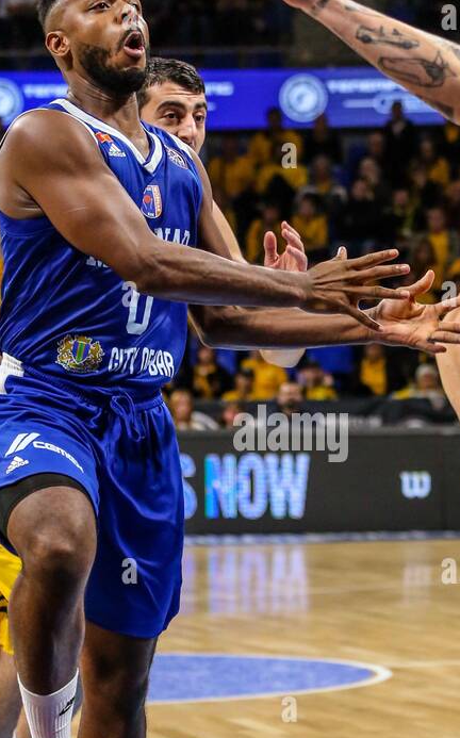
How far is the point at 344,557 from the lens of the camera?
1580 cm

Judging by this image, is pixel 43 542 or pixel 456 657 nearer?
pixel 43 542

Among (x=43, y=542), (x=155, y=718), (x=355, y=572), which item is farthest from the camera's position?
(x=355, y=572)

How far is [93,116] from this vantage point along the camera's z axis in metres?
4.77

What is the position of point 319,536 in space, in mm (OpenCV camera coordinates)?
(786, 1461, 17366)

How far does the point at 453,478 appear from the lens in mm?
17484

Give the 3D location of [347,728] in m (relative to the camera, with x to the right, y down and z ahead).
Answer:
(0.50, 1.54, 8.44)

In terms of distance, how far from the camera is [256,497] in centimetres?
1732

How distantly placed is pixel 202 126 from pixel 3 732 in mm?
1819

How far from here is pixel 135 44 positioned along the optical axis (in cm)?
478

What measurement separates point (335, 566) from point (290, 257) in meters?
10.4

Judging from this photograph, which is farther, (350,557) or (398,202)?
(398,202)

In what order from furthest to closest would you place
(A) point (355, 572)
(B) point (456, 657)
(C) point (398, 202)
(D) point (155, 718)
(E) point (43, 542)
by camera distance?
(C) point (398, 202) → (A) point (355, 572) → (B) point (456, 657) → (D) point (155, 718) → (E) point (43, 542)

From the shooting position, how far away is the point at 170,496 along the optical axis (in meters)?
4.70

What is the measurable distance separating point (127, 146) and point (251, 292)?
607 mm

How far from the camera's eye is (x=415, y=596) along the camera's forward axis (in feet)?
43.8

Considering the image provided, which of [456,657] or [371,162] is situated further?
[371,162]

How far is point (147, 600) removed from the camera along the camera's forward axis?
180 inches

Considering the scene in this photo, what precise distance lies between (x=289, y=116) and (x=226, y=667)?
12.4 m

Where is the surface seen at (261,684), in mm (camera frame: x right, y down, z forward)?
(153, 1544, 9701)

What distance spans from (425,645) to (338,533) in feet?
20.7

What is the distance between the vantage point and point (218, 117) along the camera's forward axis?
21.7 m

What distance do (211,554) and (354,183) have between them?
6.30 m
